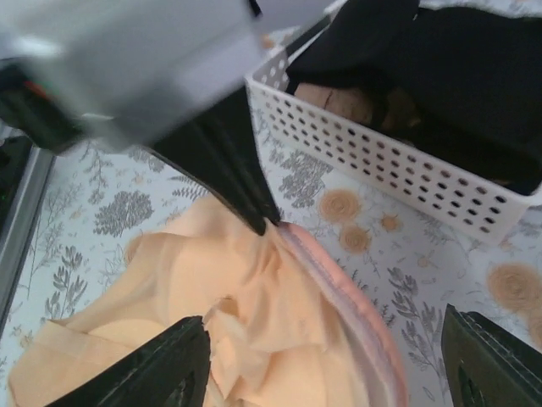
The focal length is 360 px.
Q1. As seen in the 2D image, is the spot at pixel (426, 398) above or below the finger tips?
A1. below

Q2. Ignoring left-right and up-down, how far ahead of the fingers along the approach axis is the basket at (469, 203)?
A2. about 19.9 centimeters

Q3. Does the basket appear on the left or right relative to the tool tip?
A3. right

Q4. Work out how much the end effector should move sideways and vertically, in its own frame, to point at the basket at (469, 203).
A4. 11.0 centimeters right, 5.2 centimeters down

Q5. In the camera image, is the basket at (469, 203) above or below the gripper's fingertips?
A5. above

